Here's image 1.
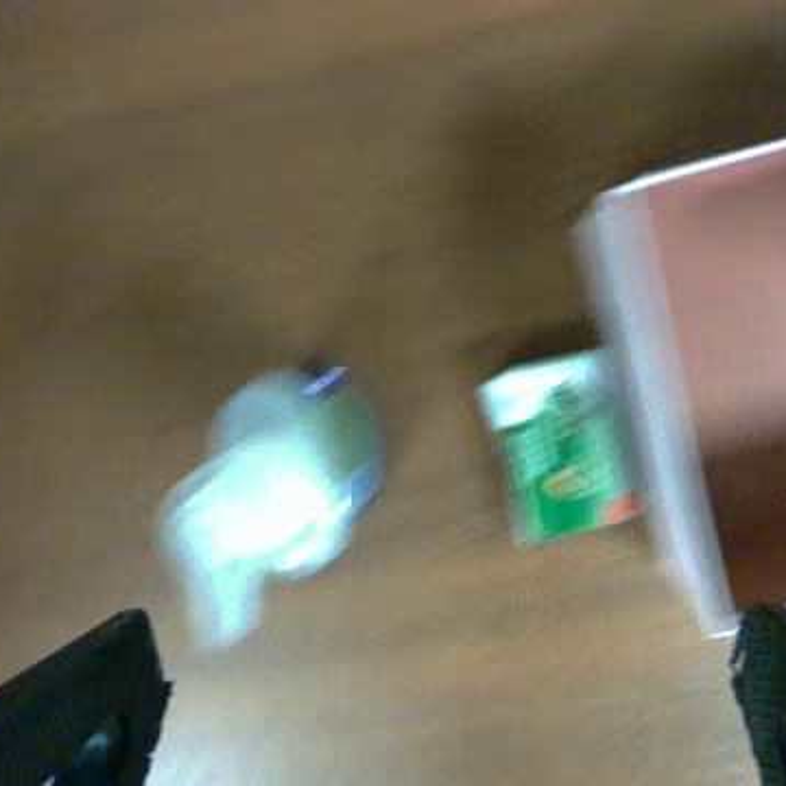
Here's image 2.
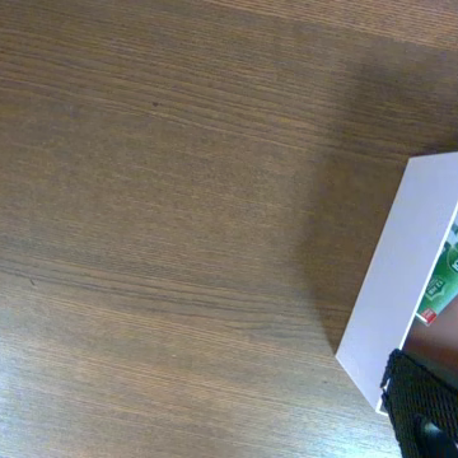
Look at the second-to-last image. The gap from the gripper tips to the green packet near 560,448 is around 267 millimetres.
